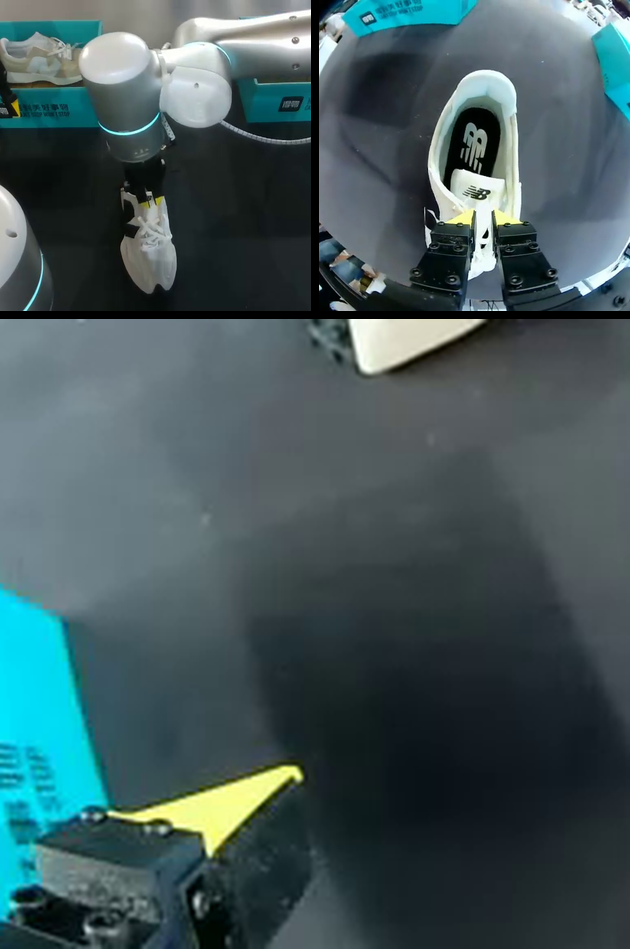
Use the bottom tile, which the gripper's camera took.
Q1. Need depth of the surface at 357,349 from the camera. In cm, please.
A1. 34.8

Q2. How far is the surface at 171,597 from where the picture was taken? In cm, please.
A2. 36.1

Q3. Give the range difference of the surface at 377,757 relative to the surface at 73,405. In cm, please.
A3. -8.4

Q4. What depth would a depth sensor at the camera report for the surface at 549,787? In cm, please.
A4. 30.1

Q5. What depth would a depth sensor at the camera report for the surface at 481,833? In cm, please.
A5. 30.4

